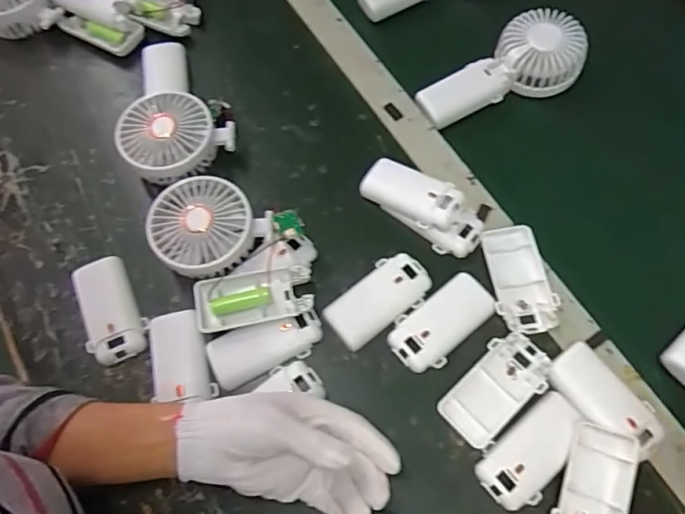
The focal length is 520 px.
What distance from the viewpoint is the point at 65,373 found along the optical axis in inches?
17.32

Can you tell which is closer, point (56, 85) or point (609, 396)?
point (609, 396)

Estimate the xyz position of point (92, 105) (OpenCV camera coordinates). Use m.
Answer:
(-0.269, -0.163, 0.559)

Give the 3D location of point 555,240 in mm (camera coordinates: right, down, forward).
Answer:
(242, -19, 591)

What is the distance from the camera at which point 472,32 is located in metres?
0.616

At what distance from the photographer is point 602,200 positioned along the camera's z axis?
0.591 metres

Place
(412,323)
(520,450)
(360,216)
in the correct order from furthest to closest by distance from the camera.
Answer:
(360,216) → (412,323) → (520,450)

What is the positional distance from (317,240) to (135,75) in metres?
0.296

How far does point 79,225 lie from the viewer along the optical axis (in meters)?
0.498

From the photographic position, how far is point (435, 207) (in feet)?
1.498

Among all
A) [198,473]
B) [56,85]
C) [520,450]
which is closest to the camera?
[198,473]

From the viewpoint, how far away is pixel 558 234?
1.934ft

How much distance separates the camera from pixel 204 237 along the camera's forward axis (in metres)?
0.450

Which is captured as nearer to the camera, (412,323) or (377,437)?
(377,437)

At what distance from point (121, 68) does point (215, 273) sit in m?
0.297

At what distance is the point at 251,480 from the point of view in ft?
1.191

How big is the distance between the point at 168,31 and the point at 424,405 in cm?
48.3

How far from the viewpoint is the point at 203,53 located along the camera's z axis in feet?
1.919

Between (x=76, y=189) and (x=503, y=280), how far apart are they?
0.421 m

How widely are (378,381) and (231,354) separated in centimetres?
12.4

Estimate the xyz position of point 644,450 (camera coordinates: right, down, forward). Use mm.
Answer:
(232, 149, 399)

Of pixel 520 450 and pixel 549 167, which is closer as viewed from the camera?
pixel 520 450

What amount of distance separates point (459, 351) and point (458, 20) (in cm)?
40.9
